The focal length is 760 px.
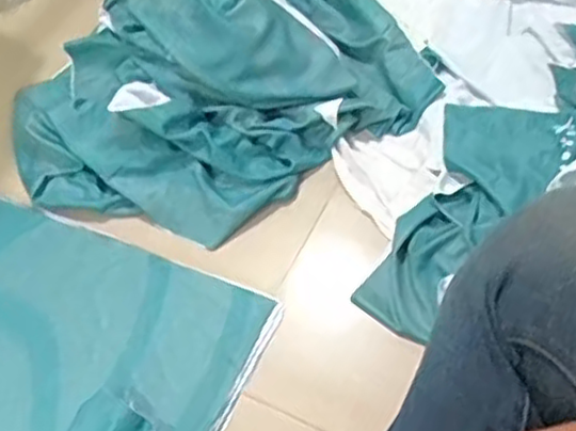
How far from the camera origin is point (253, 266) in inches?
28.78

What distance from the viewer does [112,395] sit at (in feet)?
2.185

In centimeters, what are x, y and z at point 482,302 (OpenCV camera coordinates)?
(11.8, 5.3, 45.5)

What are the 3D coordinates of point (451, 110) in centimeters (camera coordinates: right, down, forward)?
(17.3, -11.1, 78.5)

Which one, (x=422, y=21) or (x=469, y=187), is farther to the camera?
(x=422, y=21)

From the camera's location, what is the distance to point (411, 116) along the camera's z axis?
795 millimetres

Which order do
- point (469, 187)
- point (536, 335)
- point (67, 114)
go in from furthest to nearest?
1. point (67, 114)
2. point (469, 187)
3. point (536, 335)

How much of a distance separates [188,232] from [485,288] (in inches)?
14.94

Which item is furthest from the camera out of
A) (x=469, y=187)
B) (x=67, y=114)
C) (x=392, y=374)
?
(x=67, y=114)

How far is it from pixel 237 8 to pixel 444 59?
0.234 metres

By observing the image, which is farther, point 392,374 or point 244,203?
point 244,203

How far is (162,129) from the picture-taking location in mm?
763

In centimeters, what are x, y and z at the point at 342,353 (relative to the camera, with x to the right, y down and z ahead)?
(4.9, 12.3, 68.0)

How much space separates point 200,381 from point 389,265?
0.201 m

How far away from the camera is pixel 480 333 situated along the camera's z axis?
460 millimetres

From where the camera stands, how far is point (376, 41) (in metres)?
0.842

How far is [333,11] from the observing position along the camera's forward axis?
0.869 meters

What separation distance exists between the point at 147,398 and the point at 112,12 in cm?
43.6

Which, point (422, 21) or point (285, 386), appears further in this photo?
point (422, 21)

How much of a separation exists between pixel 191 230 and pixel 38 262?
5.83 inches

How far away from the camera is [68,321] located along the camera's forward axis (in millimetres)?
707

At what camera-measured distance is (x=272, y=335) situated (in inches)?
27.36

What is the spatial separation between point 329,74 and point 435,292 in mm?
264
